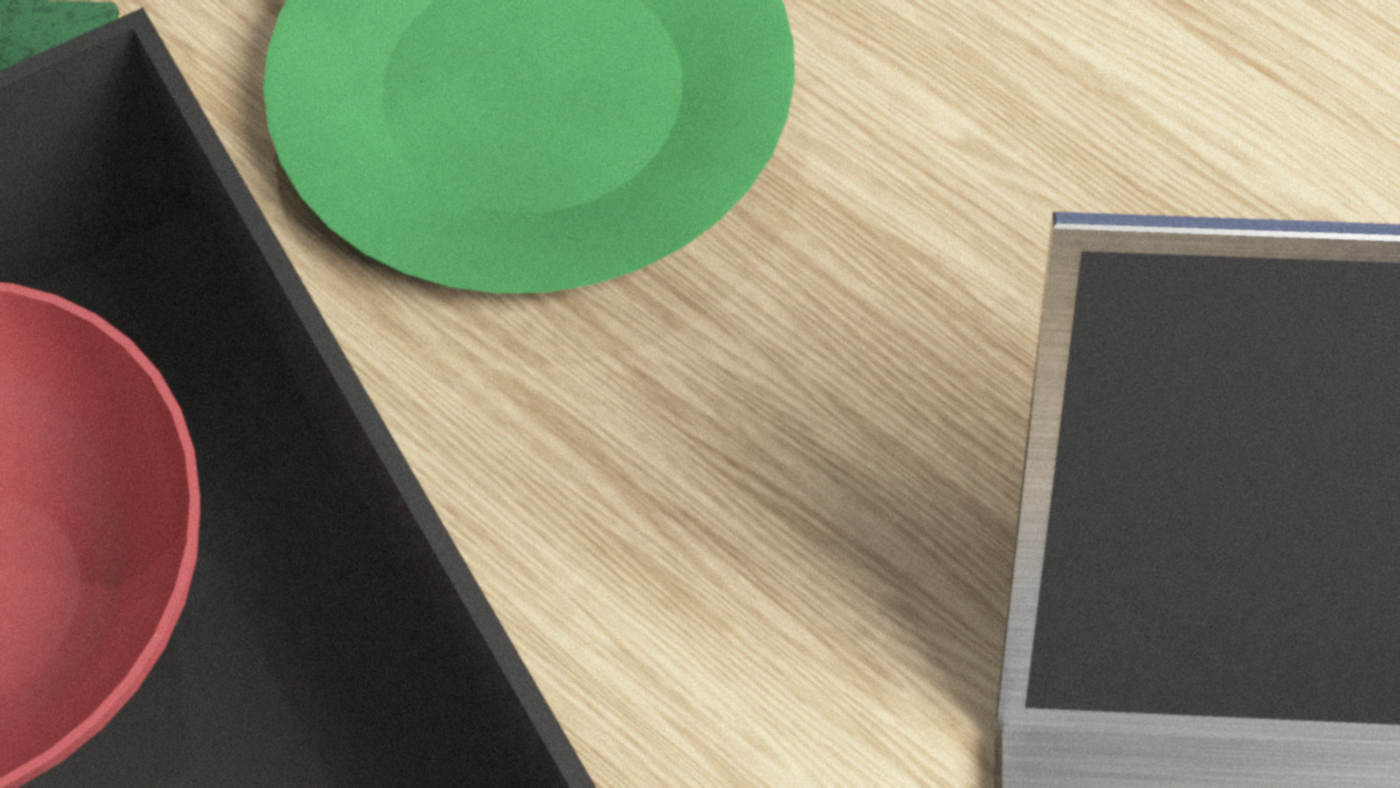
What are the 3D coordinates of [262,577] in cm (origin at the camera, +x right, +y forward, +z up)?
(-16.1, 92.6, -6.7)

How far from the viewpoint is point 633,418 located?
3.141 ft

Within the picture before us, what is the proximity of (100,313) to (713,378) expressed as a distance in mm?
241

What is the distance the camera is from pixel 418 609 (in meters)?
0.918

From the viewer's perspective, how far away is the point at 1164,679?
0.861 m

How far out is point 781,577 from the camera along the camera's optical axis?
924 mm

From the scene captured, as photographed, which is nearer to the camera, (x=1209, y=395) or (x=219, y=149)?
(x=1209, y=395)

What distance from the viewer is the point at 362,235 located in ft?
3.213

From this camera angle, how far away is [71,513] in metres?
0.857

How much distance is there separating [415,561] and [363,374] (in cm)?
12.4

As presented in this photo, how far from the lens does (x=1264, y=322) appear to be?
0.757 meters

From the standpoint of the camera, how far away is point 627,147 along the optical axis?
101.3cm

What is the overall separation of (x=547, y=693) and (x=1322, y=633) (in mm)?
271

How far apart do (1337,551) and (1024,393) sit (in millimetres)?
172

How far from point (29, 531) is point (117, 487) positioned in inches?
1.38

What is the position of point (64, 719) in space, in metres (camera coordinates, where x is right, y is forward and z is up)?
(-0.205, 0.814, -0.105)

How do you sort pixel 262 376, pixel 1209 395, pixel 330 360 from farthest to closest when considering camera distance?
pixel 262 376, pixel 330 360, pixel 1209 395

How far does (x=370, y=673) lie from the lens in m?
0.906

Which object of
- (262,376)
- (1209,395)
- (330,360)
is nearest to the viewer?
(1209,395)

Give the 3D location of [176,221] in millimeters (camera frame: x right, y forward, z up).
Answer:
(-208, 1002, 69)

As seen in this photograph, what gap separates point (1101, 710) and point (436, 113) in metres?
0.365

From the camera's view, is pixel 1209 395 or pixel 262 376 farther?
pixel 262 376
